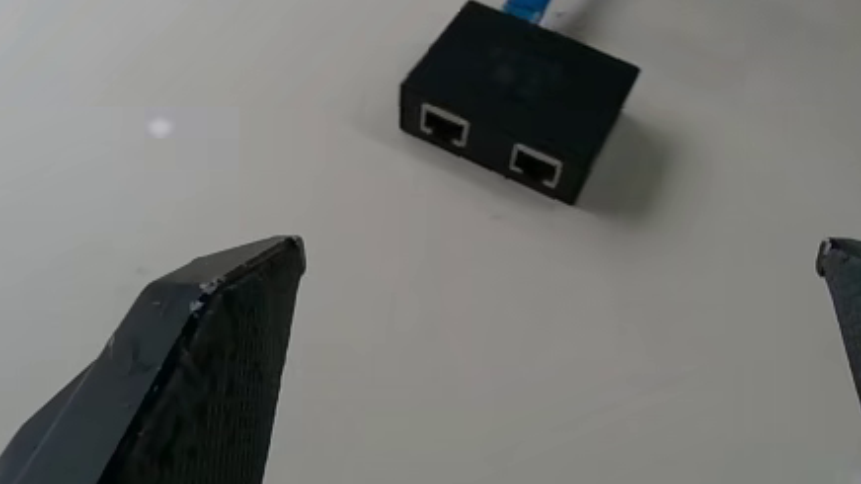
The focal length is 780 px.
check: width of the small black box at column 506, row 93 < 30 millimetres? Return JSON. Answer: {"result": false}
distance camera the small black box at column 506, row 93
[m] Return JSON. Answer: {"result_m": 0.204}
